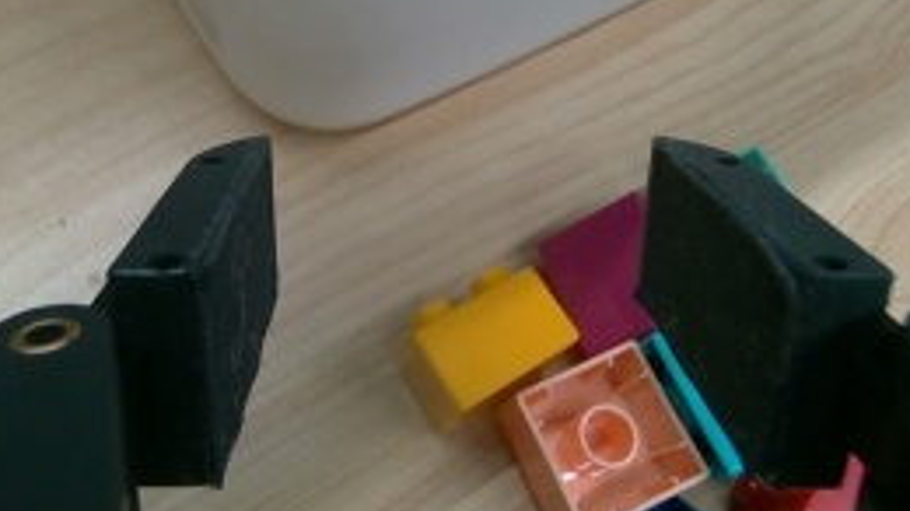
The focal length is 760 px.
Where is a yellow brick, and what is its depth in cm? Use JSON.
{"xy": [491, 341], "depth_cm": 16.1}
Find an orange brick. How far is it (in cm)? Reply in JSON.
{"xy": [603, 428], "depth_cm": 16.9}
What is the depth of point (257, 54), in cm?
17.9
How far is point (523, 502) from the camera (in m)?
0.18
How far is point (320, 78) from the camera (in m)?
0.18
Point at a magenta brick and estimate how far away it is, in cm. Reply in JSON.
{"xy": [596, 260], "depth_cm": 18.3}
